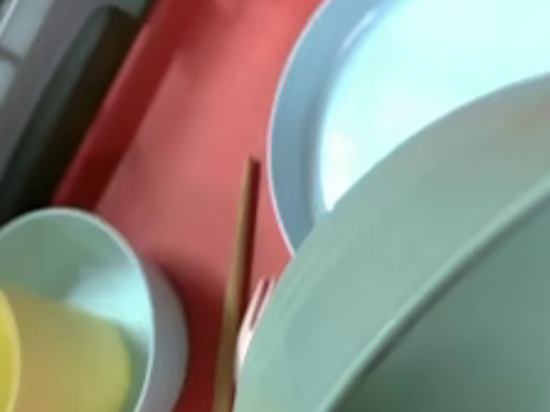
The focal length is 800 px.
Between the surface at (67, 191) and the surface at (457, 220), the distance is 33.7 centimetres.
From where the picture was taken, the surface at (457, 220) is about 7.8 centimetres away.
The direct distance between the surface at (102, 60) and the surface at (531, 203) works out to 36.1 centimetres.
The picture puts the surface at (531, 203) at a depth of 7.0 centimetres.
